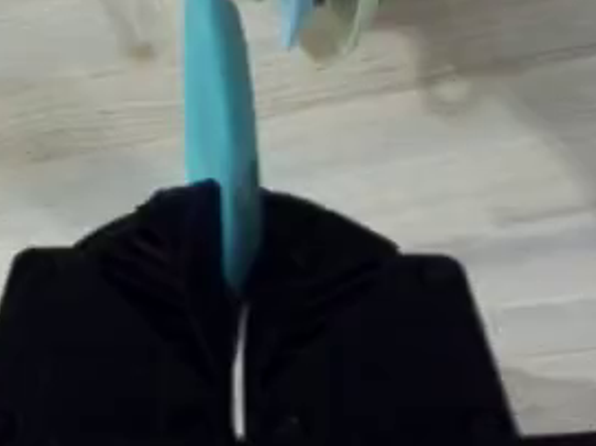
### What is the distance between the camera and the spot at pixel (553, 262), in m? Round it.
Depth: 0.47 metres.

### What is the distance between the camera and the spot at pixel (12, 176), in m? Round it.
Depth: 0.47 metres.

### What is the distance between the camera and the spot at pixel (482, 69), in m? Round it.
Depth: 0.42 metres.

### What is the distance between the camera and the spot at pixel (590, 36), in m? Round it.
Depth: 0.41 metres.

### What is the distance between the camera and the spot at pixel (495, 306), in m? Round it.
Depth: 0.49 metres.

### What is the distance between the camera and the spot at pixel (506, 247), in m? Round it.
Depth: 0.47 metres.

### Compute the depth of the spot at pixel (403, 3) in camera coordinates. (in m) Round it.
Maybe 0.41 metres.

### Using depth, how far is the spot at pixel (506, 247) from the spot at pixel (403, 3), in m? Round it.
That's roughly 0.15 metres.

